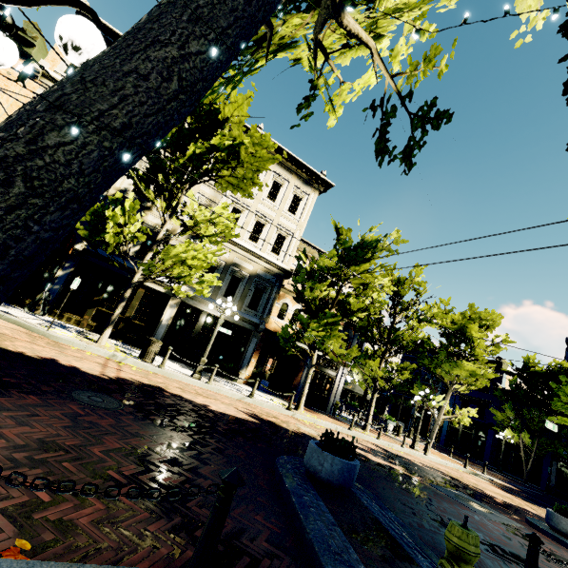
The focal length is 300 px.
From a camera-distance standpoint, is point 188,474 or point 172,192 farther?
point 172,192

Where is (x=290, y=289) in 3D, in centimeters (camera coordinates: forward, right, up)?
(1969, 44, -36)

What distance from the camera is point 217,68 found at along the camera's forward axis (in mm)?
1396

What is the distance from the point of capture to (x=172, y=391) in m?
9.27

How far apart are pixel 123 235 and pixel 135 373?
5001 millimetres

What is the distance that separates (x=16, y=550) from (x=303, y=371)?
713 inches

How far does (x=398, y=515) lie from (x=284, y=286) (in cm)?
1410

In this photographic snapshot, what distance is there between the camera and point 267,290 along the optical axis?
735 inches

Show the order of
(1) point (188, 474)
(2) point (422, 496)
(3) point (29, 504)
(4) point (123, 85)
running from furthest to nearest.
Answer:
(2) point (422, 496)
(1) point (188, 474)
(3) point (29, 504)
(4) point (123, 85)

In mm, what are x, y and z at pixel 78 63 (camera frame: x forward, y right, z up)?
(1744, -1185, 1274)

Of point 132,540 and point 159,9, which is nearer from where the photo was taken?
point 159,9

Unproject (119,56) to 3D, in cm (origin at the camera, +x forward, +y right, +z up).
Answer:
(114, -62, 86)

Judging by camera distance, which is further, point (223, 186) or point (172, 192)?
point (172, 192)

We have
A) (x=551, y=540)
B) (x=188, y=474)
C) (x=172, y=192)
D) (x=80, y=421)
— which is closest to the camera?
(x=188, y=474)

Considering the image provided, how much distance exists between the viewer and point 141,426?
17.8 feet

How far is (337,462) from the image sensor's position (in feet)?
18.3

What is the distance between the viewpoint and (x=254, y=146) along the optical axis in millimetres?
11374

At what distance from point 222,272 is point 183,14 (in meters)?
16.3

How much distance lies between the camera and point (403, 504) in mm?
6923

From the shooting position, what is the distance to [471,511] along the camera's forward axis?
29.0 ft

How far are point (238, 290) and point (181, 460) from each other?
1333cm

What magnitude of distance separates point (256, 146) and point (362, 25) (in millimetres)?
7618

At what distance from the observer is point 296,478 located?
5.44 meters
